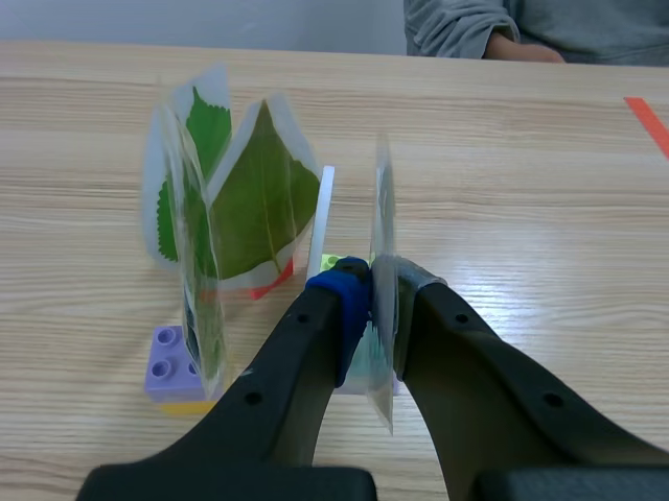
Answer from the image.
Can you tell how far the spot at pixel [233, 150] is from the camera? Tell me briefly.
Roughly 17.8 centimeters from the viewpoint.
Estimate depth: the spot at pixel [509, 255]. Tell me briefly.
About 28.6 centimeters from the camera.
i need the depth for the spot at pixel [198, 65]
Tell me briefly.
Roughly 41.8 centimeters.
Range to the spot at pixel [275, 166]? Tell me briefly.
That's 19.6 centimeters.
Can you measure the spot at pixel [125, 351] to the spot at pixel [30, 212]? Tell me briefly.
About 14.6 centimeters, straight-line.
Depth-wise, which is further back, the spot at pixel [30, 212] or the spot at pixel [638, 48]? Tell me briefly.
The spot at pixel [638, 48] is deeper.
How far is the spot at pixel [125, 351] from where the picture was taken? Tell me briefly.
23.4 centimeters from the camera.
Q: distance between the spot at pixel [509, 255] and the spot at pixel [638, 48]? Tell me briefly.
52.4 centimeters or so.
